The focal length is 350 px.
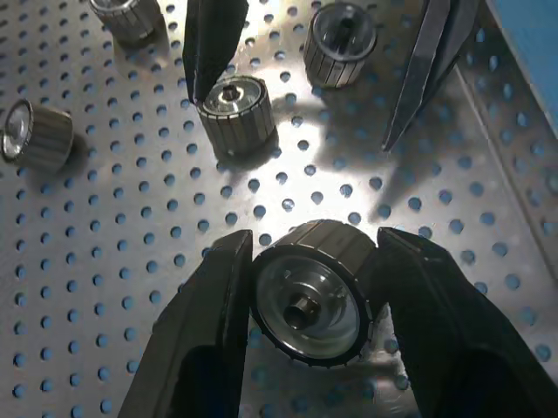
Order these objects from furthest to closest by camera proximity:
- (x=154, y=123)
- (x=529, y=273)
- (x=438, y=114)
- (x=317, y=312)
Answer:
(x=154, y=123) → (x=438, y=114) → (x=529, y=273) → (x=317, y=312)

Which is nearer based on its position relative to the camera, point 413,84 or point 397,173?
point 413,84

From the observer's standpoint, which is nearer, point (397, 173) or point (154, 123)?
point (397, 173)

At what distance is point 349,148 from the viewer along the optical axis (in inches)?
6.69

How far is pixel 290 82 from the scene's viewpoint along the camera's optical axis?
184 mm

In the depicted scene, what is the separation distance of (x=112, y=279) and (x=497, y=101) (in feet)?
0.69

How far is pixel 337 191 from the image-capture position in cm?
16.6

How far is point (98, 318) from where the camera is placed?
6.60 inches

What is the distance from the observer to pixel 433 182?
159 millimetres

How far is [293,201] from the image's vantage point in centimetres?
16.8

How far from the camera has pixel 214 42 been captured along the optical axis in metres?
0.13

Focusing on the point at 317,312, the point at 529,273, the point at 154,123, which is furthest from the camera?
the point at 154,123

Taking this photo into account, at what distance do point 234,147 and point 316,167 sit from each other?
0.04 m

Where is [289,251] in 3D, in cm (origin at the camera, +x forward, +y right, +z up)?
(9.7, 0.3, -1.1)

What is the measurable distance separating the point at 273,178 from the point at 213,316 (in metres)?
0.11

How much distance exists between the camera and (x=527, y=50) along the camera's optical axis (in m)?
0.17

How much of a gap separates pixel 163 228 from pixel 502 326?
150 millimetres

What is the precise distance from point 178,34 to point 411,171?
0.514ft

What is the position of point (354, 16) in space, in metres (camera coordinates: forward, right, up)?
(0.172, 0.038, 0.099)

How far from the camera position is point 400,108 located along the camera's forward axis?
117 millimetres

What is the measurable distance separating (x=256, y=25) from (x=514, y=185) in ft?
0.52

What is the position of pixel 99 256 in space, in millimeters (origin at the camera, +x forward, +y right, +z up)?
(176, -93, -23)
